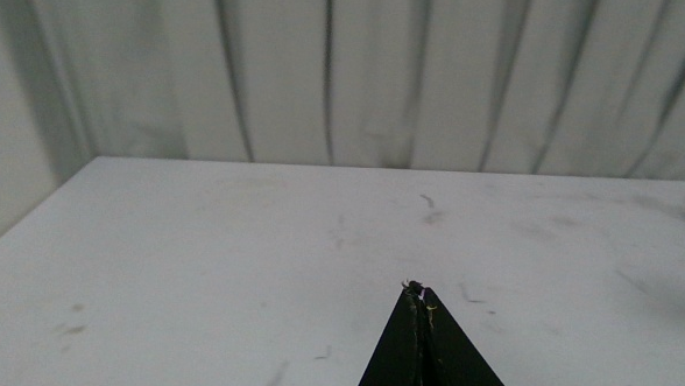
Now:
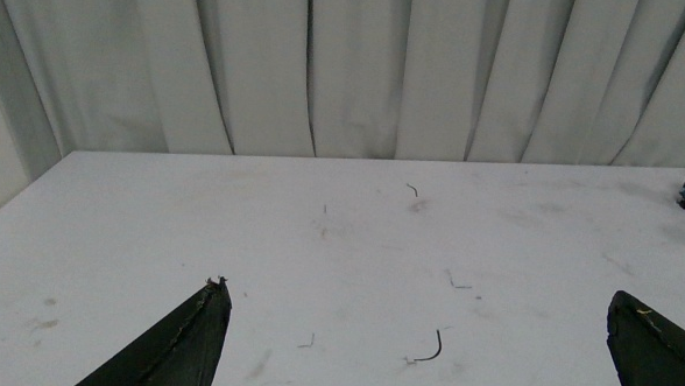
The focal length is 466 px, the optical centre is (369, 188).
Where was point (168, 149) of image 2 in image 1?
[188, 156]
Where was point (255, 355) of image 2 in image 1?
[273, 365]
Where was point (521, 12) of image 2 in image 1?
[539, 26]
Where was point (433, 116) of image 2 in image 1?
[450, 127]
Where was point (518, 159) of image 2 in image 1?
[534, 170]
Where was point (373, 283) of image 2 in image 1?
[388, 296]
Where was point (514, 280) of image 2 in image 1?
[527, 295]
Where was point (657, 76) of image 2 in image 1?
[676, 90]
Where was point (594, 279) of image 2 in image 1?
[607, 295]
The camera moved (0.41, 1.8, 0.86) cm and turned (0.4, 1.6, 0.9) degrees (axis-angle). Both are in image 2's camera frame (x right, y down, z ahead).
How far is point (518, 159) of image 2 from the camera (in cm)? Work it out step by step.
Match in image 1: (534, 170)
Lens distortion: small
With the camera's turn undone = (534, 170) rotated by (-0.4, -1.6, -0.9) degrees = (519, 171)
Disparity in y = 171 - 159 = 12 px
Pixels from centre = 171 - 188 = -17 px
Depth = (focal length * move down - pixels from centre * move ahead) / disparity = (466 * 1.8 - (-17) * 0.86) / 12 = (838.8 - (-14.62)) / 12 = 853.42 / 12 = 71.1 cm
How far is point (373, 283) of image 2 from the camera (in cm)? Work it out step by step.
Match in image 1: (388, 296)
Lens distortion: small
With the camera's turn undone = (388, 296) rotated by (-0.4, -1.6, -0.9) degrees = (377, 299)
Disparity in y = 299 - 283 = 16 px
Pixels from centre = 299 - 188 = 111 px
Depth = (focal length * move down - pixels from centre * move ahead) / disparity = (466 * 1.8 - 111 * 0.86) / 16 = (838.8 - 95.46) / 16 = 743.34 / 16 = 46.5 cm
